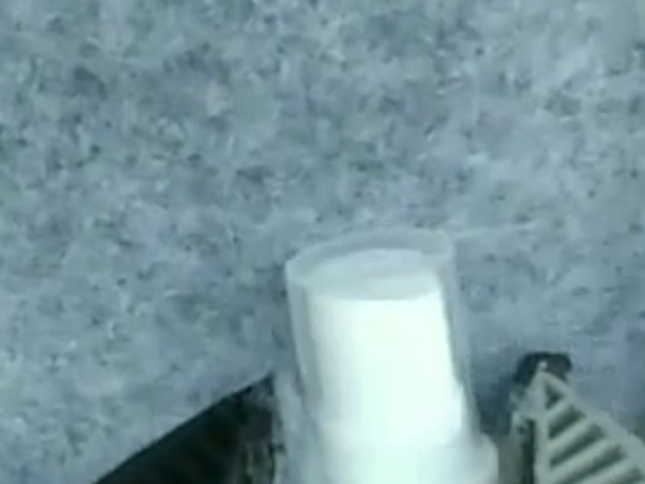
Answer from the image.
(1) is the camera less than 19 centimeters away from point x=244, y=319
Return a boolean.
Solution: true
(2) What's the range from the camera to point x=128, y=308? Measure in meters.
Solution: roughly 0.122 meters
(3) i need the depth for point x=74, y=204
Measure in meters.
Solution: roughly 0.118 meters
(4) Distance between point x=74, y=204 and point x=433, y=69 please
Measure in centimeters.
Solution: roughly 4.2 centimeters
